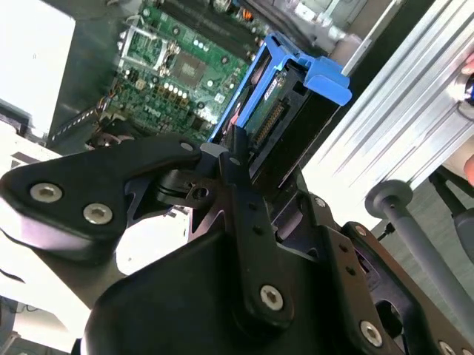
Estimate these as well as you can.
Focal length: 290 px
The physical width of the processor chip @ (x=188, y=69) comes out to 43 mm.
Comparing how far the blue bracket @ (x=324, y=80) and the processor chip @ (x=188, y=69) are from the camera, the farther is the processor chip.
